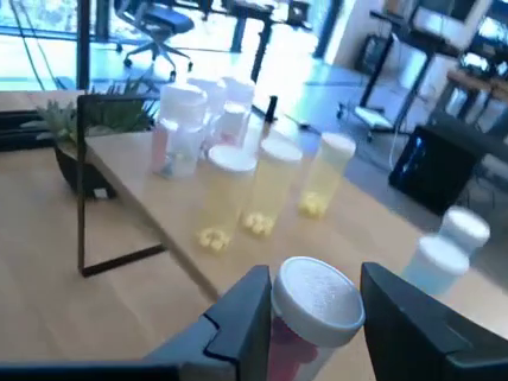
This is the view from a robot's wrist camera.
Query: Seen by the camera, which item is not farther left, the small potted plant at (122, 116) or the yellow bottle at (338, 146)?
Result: The yellow bottle.
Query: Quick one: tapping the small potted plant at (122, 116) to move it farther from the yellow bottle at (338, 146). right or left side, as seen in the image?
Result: Right.
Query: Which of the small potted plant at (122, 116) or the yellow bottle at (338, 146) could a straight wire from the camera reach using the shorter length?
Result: The yellow bottle.
